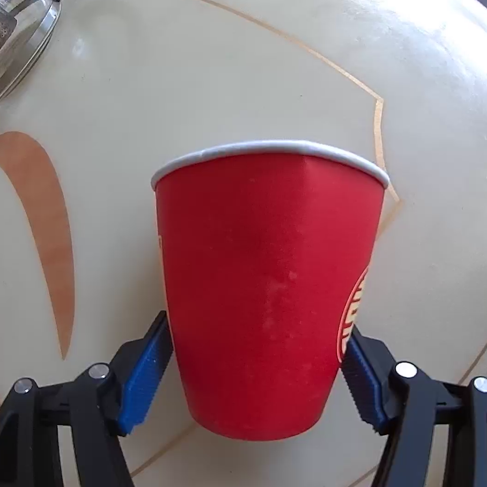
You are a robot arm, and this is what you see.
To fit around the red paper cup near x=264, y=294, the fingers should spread 6.4 centimetres.
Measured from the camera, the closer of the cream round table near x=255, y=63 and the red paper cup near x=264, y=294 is the red paper cup.
